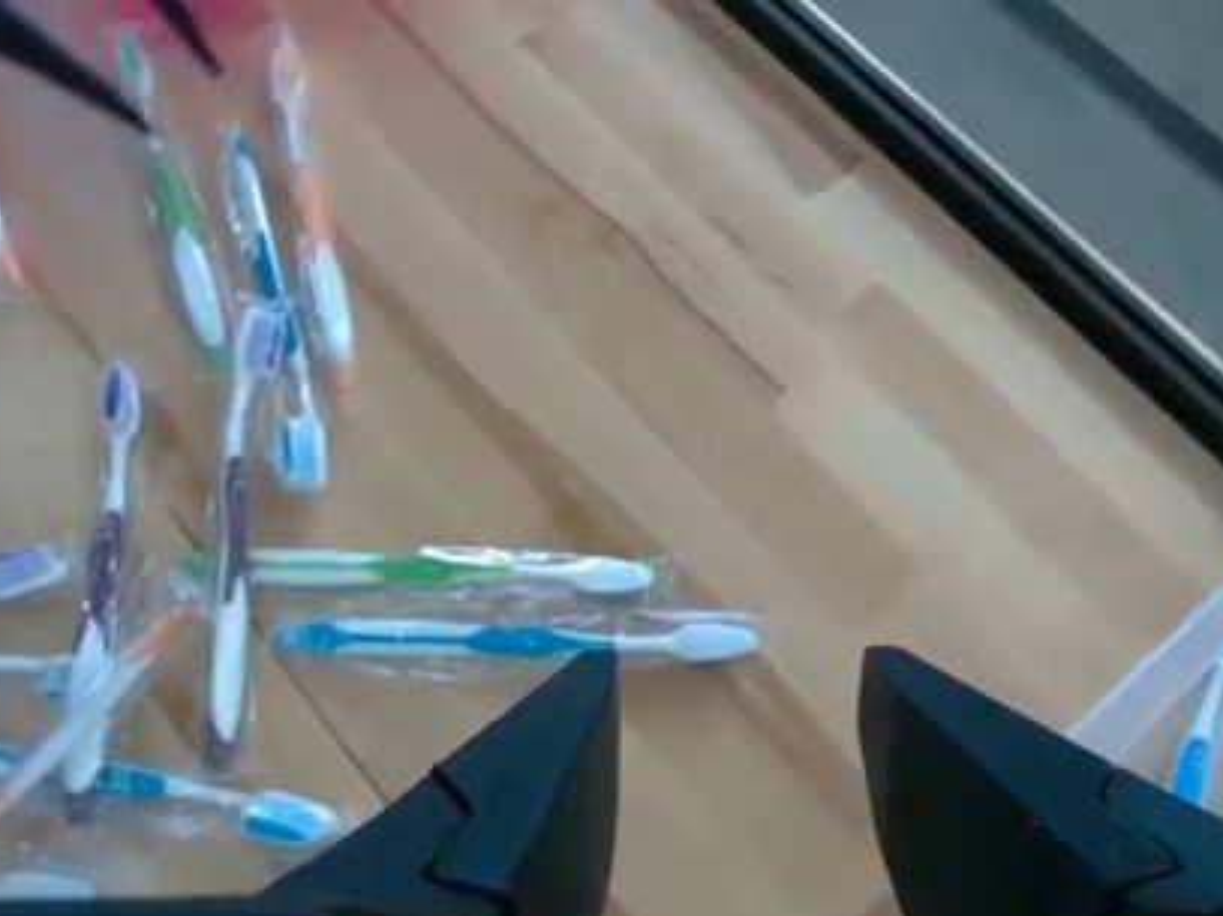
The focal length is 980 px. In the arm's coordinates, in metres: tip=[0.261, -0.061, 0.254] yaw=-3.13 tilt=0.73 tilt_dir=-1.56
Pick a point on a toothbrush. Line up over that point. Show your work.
Toothbrush: pixel (1197, 749)
Spot straight below the gripper: (695, 848)
Error right in the image: about 0.192 m
Error up in the image: about 0.036 m
Image right, in the arm's axes = (cos(yaw), sin(yaw)) = (cos(-3.13), sin(-3.13)) = (-1.000, -0.012)
Image up, in the arm's axes = (-sin(yaw), cos(yaw)) = (0.012, -1.000)
Move = error right * image right + error up * image up = 0.192 * (-1.000, -0.012) + 0.036 * (0.012, -1.000) = (-0.192, -0.038) m
New position = tip + move = (0.261, -0.061) + (-0.192, -0.038) = (0.069, -0.099) m
Length of the move = sqrt((-0.192)^2 + (-0.038)^2) = 0.196 m
Lined up before moving (within 0.02 m)? 0.196 >= 0.02, so no
